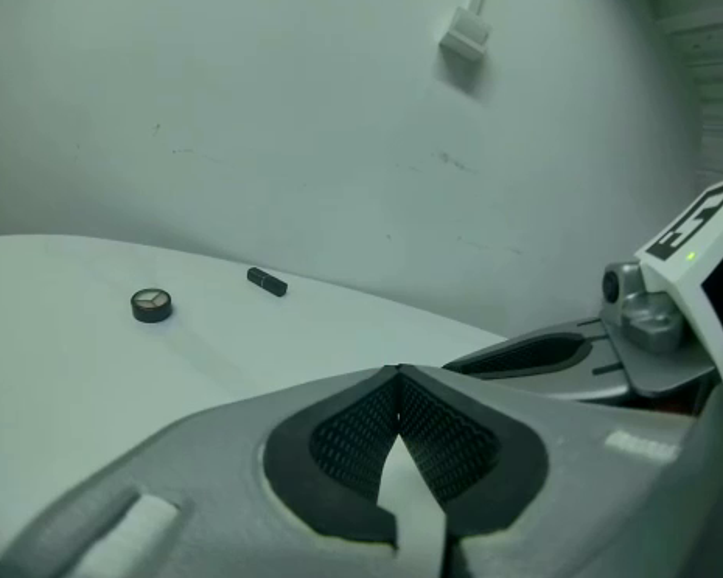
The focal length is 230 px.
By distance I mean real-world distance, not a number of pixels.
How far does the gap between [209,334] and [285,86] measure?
0.418 m

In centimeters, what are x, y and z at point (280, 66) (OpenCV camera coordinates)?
(-16.7, -39.1, 30.9)

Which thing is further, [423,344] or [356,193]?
[356,193]

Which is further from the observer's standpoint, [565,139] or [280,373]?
[565,139]

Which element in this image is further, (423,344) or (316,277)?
(316,277)

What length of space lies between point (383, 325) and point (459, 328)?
0.176 meters

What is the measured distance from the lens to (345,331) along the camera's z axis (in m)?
0.358

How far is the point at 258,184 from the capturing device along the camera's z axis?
39.9 centimetres

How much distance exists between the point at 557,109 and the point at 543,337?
66.0 centimetres

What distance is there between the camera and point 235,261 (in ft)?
1.484

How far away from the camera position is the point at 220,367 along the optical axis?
0.234 m

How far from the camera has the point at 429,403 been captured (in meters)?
0.086

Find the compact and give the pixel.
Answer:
(148, 305)

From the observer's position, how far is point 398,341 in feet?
1.215

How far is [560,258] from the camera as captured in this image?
54.2 centimetres

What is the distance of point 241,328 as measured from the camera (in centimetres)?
29.7

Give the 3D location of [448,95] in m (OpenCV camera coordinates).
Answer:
(0.163, -0.386, 0.349)

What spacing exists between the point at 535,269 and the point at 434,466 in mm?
656
